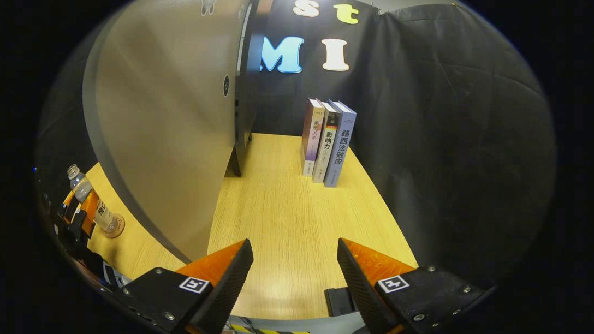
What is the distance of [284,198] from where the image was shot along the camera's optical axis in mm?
444

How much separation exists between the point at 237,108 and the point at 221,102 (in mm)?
117

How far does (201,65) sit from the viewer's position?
13.5 cm

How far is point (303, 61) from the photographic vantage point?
2.493 ft

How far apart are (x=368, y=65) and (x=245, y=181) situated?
98.0cm

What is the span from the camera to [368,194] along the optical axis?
0.489m

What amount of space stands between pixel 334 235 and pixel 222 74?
42.0 cm

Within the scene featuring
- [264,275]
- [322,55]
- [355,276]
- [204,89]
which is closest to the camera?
[355,276]

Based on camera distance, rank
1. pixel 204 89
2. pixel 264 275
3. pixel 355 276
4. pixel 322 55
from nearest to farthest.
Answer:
pixel 355 276 < pixel 204 89 < pixel 264 275 < pixel 322 55

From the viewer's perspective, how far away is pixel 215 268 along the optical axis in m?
0.087

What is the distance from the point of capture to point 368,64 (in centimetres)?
79.8

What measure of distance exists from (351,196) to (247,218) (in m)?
0.292

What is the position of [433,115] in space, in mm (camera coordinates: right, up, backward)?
(610, 256, -562)

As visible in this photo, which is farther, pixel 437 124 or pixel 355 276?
pixel 437 124

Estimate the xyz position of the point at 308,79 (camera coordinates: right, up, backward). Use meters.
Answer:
(0.063, 0.517, -0.800)

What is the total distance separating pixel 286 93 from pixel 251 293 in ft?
2.932

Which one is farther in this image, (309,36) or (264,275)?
(309,36)

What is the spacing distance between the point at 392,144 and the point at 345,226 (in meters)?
0.595

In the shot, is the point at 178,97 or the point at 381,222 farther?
the point at 381,222

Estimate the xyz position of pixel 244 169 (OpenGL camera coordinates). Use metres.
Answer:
(-0.163, -0.009, -0.528)

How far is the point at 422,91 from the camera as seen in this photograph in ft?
1.921

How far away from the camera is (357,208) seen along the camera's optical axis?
1.431 ft

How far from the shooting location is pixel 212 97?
19.8 cm
